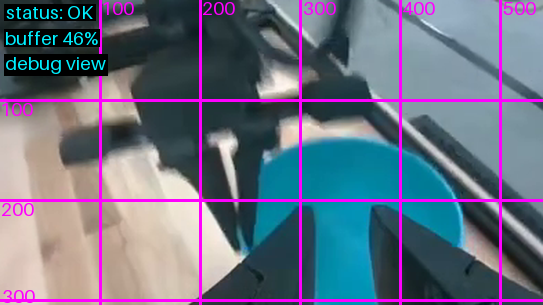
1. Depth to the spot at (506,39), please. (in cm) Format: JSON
{"answer_cm": 231.0}
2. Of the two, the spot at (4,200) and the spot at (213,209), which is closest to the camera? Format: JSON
{"answer": "spot at (213,209)"}
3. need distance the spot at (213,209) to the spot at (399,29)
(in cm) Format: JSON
{"answer_cm": 238.6}
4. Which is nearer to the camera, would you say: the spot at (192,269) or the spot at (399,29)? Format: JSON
{"answer": "spot at (192,269)"}
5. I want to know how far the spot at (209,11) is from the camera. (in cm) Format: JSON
{"answer_cm": 25.0}
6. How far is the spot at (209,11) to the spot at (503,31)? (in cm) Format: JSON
{"answer_cm": 256.0}
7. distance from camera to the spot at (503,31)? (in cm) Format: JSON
{"answer_cm": 236.9}
